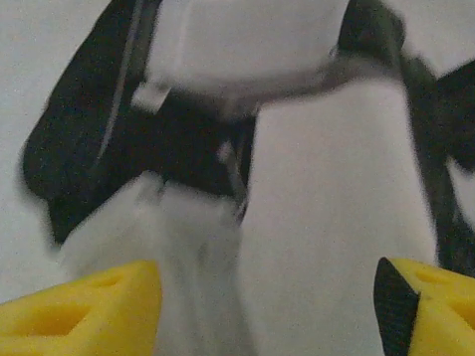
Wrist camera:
**How far am I from the hanging shirt at column 337, row 191, measured at the fingertips in cm? Reply in plain English.**
Distance from the fingertips to the hanging shirt at column 337, row 191: 4.2 cm.

